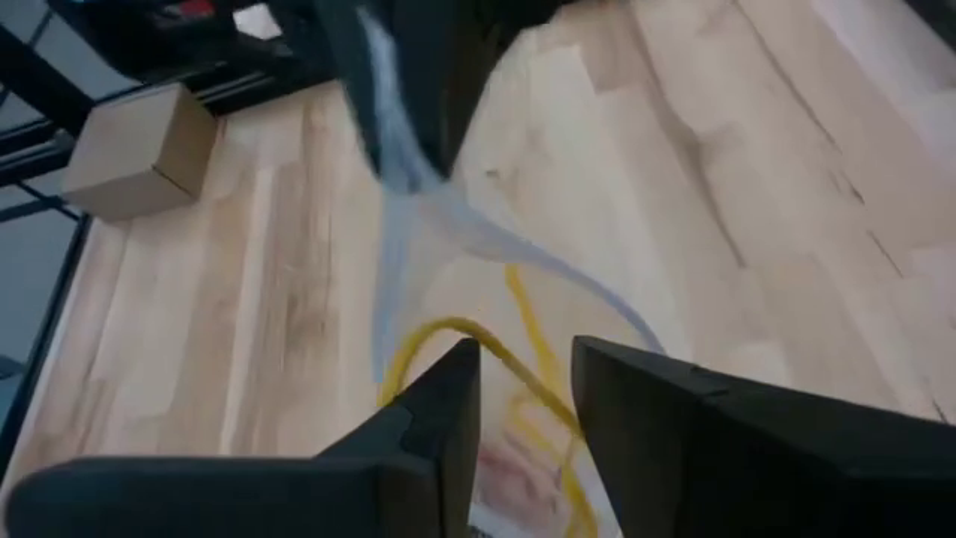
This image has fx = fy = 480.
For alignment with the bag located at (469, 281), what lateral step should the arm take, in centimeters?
left: 1.8 cm
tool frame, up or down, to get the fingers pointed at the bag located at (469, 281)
down
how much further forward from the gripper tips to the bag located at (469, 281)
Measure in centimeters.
21.3 cm
